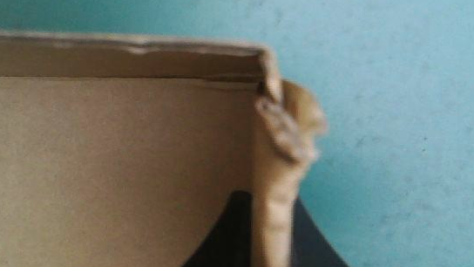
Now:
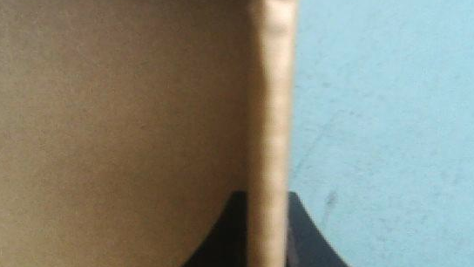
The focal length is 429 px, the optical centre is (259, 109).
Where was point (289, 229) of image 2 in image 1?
on the gripper
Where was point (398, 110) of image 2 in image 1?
out of view
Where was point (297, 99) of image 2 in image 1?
[447, 220]
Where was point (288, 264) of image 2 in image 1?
on the gripper
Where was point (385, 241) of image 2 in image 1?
out of view
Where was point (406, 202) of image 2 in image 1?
out of view
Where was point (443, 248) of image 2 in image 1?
out of view
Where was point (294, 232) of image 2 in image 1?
on the gripper
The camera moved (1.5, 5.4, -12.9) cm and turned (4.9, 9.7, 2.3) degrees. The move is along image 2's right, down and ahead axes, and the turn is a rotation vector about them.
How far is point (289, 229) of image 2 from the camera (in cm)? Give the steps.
Same point in image 1: it moves with the camera, so can't triangulate
Depth ≈ 9.6 cm
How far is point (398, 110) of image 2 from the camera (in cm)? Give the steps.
Same point in image 1: out of view, so can't triangulate
Depth ≈ 29.0 cm
